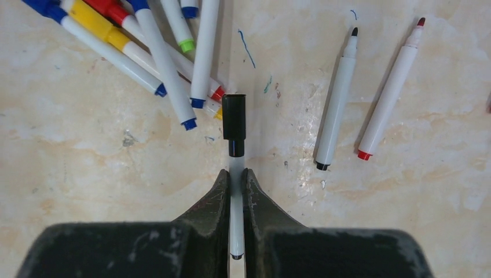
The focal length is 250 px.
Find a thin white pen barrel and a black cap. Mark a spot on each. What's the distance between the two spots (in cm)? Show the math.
Thin white pen barrel: pixel (125, 65), depth ≈ 15.1 cm
Black cap: pixel (232, 101), depth ≈ 12.8 cm
Difference across the image ≈ 7.1 cm
Depth difference = 15.1 - 12.8 = 2.3 cm
Distance = sqrt(difference across the image^2 + depth difference^2) = sqrt(7.1^2 + 2.3^2) = 7.5 cm
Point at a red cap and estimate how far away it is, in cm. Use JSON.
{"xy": [363, 156], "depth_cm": 16.0}
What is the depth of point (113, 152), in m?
0.175
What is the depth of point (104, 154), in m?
0.176
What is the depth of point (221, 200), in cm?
9.5
